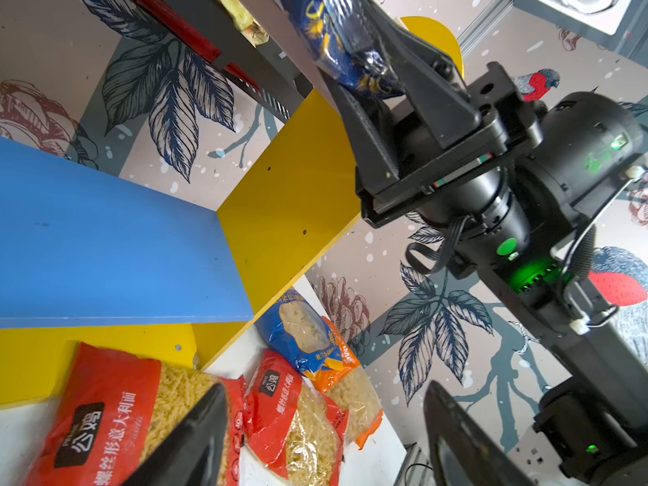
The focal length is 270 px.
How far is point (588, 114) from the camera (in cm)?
17.9
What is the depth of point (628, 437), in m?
0.287
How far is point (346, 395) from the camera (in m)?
0.595
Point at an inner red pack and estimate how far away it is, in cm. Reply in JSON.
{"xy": [294, 419], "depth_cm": 43.8}
